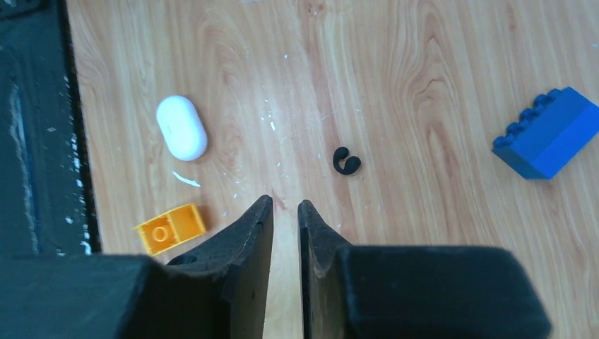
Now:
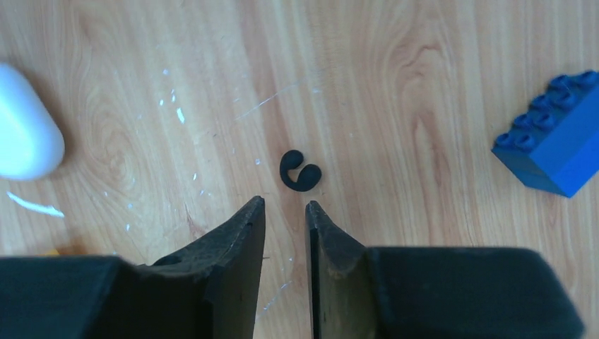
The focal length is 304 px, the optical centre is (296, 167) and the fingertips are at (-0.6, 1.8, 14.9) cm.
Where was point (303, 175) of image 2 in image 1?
[348, 164]
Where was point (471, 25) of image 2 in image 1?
[466, 64]
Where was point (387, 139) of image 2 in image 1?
[408, 142]
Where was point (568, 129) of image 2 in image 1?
[538, 127]
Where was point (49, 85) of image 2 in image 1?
[203, 109]
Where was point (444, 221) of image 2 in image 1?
[457, 203]
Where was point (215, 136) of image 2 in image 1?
[293, 139]
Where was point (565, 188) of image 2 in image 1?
[545, 172]
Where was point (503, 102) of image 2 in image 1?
[497, 114]
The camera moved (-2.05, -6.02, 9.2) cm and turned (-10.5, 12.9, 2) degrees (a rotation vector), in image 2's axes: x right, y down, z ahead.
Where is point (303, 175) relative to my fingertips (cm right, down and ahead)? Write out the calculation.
In image 1: (348, 164)
Lens distortion: small
With the camera's turn undone = (348, 164) rotated by (10.5, -12.9, -2) degrees = (278, 107)
Disparity in y = 107 − 175 = -68 px
Pixels from centre = 107 − 167 = -60 px
Depth = (focal length × move down − pixels from centre × move ahead) ÷ disparity = (304 × (-6.02) − (-60) × 9.2) ÷ (-68) = (-1830.08 − (-552)) ÷ (-68) = -1278.08 ÷ (-68) = 18.8 cm
Right of the camera = (x − centre x) × depth ÷ focal length = (303 − 296) × 18.8 ÷ 304 = 0.4 cm
Down from the camera = (y − centre y) × depth ÷ focal length = (175 − 167) × 18.8 ÷ 304 = 0.5 cm
From the fingertips = (right, down, depth) − fingertips = (0.4, 0.5, 18.8) − (-0.6, 1.8, 14.9) = (1.0, -1.3, 3.9) cm
Between the fingers? no
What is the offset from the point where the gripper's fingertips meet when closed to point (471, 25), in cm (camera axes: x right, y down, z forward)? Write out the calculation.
In image 1: (466, 64)
Lens distortion: small
With the camera's turn undone = (466, 64) rotated by (10.5, -12.9, -2) degrees = (390, 6)
Disparity in x = 390 − 471 = -81 px
Pixels from centre = 390 − 296 = 94 px
Depth = (focal length × move right − pixels from centre × move ahead) ÷ disparity = (304 × (-2.05) − 94 × 9.2) ÷ (-81) = (-623.2 − 864.8) ÷ (-81) = -1488 ÷ (-81) = 18.4 cm
Right of the camera ≈ 10.7 cm
Down from the camera ≈ -8.8 cm
From the fingertips = (right, down, depth) − fingertips = (10.7, -8.8, 18.4) − (-0.6, 1.8, 14.9) = (11.3, -10.6, 3.5) cm
Between the fingers? no
